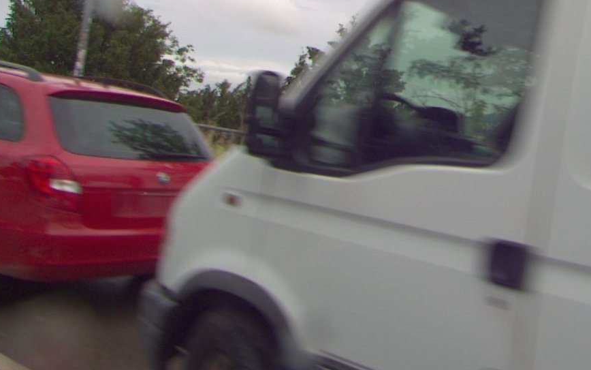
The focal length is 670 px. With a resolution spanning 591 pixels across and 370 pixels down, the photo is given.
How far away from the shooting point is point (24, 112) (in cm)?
469

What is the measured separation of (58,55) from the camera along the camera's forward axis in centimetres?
2295

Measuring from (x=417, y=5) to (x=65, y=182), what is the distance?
2.81 meters

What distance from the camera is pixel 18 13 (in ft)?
76.3

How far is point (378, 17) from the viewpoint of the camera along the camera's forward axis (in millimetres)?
2353

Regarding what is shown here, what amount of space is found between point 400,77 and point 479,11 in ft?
1.19

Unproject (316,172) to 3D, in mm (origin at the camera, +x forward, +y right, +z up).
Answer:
(2438, 83, 42)

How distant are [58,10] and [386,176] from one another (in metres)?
22.6

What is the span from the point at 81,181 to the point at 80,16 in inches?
841

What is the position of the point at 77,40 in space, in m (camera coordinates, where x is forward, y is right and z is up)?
(22.56, -6.59, 4.39)

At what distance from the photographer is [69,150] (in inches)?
179

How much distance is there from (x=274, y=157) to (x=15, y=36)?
2324 cm

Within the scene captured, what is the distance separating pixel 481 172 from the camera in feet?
6.55

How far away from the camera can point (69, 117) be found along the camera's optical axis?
4.53 metres

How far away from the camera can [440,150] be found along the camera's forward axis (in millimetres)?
2204

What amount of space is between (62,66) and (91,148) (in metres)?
20.3

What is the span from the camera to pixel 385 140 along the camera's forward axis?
243 centimetres

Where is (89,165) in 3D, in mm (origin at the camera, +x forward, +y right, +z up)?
(4501, -1220, 128)
